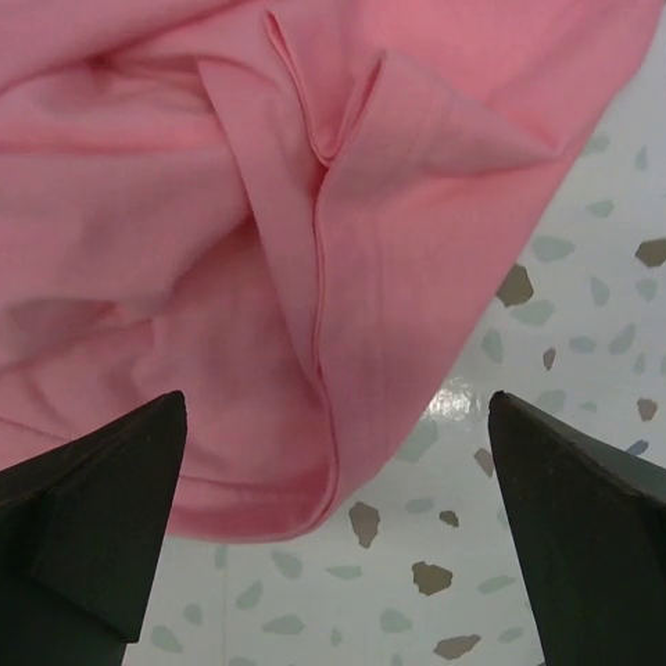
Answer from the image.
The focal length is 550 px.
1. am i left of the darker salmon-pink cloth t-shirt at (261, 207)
No.
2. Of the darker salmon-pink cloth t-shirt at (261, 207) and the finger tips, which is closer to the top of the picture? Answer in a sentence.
The darker salmon-pink cloth t-shirt at (261, 207) is nearer the top of the picture than the finger tips.
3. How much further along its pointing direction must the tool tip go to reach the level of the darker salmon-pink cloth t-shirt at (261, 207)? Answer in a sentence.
Only counting the approach direction, the darker salmon-pink cloth t-shirt at (261, 207) is forward of the fingertip plane by 69 mm.
